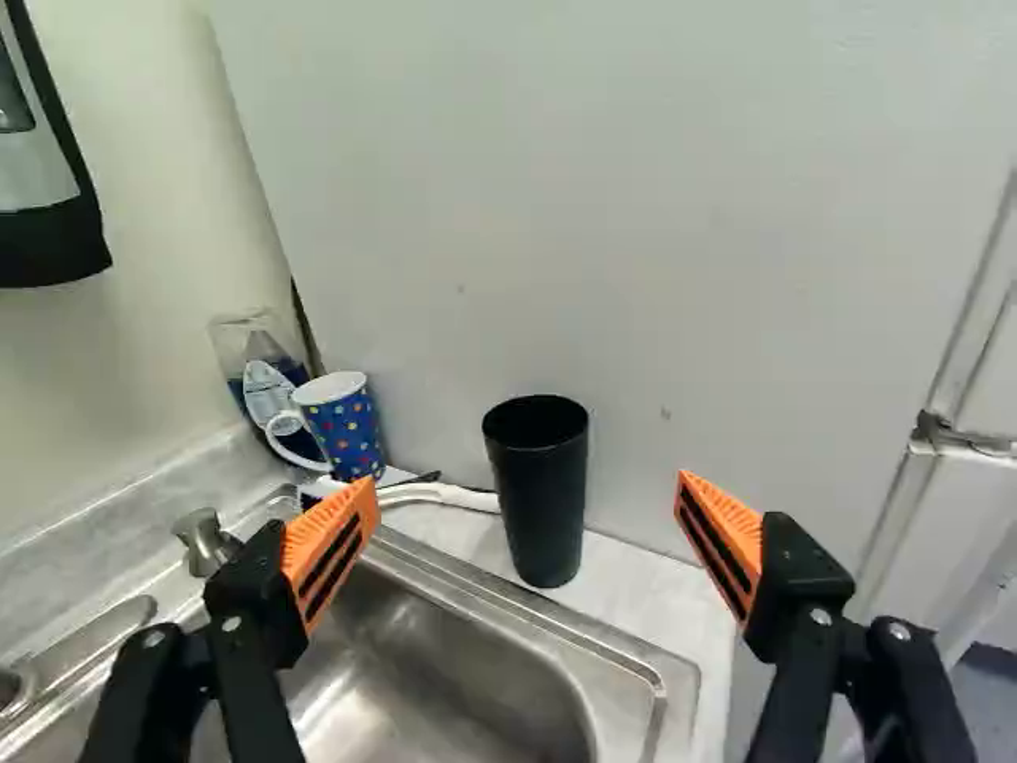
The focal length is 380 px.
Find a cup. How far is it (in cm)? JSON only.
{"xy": [537, 509], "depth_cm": 31.7}
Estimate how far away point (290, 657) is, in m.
0.117
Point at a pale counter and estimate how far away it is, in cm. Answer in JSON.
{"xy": [628, 603], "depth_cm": 34.8}
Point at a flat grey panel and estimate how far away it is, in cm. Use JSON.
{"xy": [715, 240], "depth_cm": 25.5}
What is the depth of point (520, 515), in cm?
32.7
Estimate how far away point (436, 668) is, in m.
0.418
